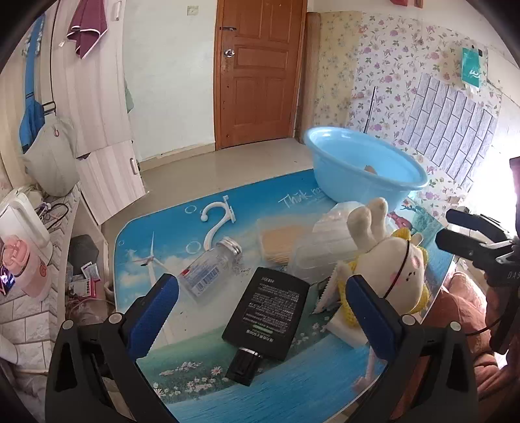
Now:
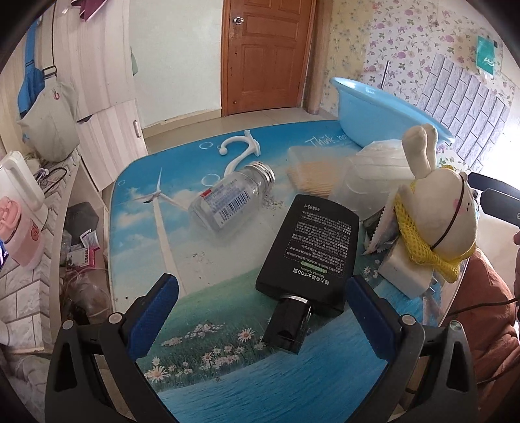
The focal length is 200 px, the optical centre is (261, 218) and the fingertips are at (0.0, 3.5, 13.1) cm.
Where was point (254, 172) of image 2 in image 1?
[223, 249]
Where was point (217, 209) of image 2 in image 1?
[194, 284]
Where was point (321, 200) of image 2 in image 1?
[276, 273]
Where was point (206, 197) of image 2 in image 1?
[185, 275]
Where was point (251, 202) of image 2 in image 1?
[221, 274]
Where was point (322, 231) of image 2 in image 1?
[273, 300]
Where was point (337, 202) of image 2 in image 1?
[290, 273]
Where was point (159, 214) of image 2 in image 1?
[153, 277]
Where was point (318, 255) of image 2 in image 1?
[267, 320]
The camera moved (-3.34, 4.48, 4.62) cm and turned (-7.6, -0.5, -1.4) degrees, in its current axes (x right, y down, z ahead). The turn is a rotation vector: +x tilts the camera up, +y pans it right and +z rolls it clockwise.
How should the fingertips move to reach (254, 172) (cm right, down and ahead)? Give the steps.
Same point in image 1: (223, 249)
Lens distortion: small
With the camera's turn undone = (223, 249) rotated by (7.6, 0.5, 1.4) degrees = (225, 221)
Shift in y = 221 - 172 = 49 px
Pixels from centre = 221 - 218 = 3 px
Depth = (focal length * move down - pixels from centre * move ahead) / shift = (200 * 4.48 - 3 * 4.62) / 49 = (896 - 13.86) / 49 = 882.14 / 49 = 18.0 cm
Right of the camera = (x - centre x) * depth / focal length = (254 - 261) * 18.0 / 200 = -0.6 cm
Down from the camera = (y - centre y) * depth / focal length = (172 - 218) * 18.0 / 200 = -4.1 cm
Offset = (right, down, depth) - fingertips = (-0.6, -4.1, 18.0) - (0.0, 3.5, 13.1) = (-0.6, -7.6, 4.9) cm
Between the fingers? no
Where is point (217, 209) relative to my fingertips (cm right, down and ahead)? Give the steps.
Same point in image 1: (194, 284)
Lens distortion: too large to triangulate
Depth by eye ~ 14.2 cm
Right of the camera = (x - centre x) * depth / focal length = (217 - 261) * 14.2 / 200 = -3.1 cm
Down from the camera = (y - centre y) * depth / focal length = (209 - 218) * 14.2 / 200 = -0.6 cm
Offset = (right, down, depth) - fingertips = (-3.1, -0.6, 14.2) - (0.0, 3.5, 13.1) = (-3.1, -4.1, 1.1) cm
Between the fingers? no
